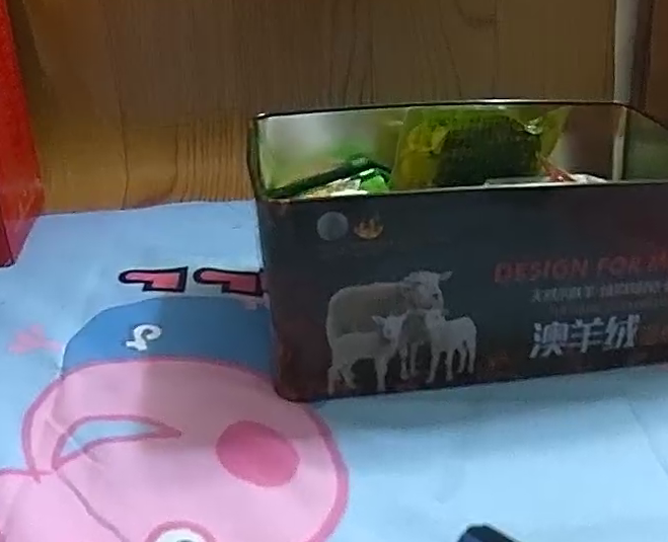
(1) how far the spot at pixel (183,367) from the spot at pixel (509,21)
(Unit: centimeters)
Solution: approx 33.9 cm
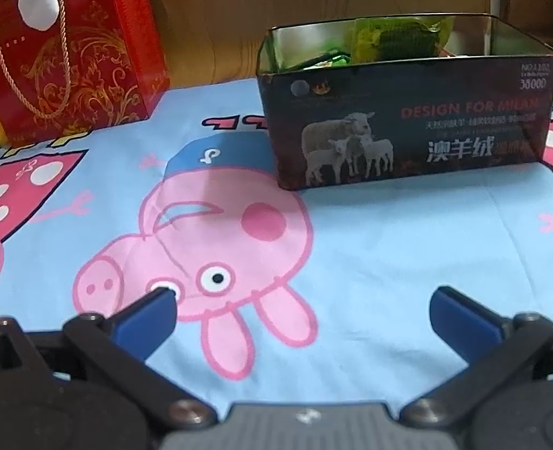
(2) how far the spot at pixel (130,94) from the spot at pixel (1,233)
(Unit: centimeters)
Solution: approx 20.2 cm
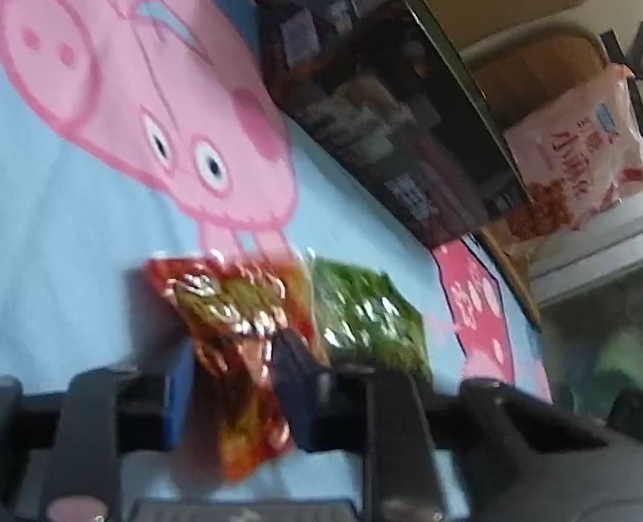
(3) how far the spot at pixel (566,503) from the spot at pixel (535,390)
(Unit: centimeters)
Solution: approx 59.0 cm
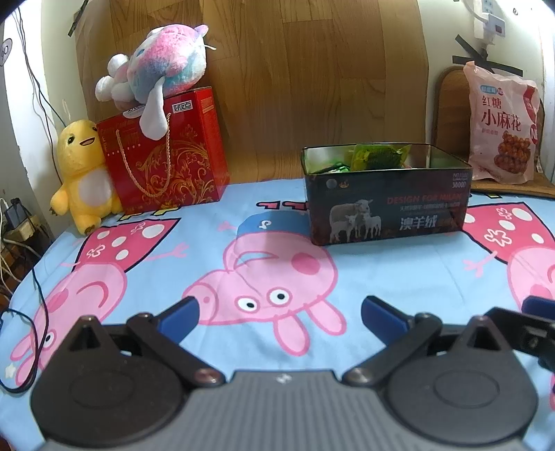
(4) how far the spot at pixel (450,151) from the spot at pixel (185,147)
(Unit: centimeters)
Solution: approx 52.9 cm
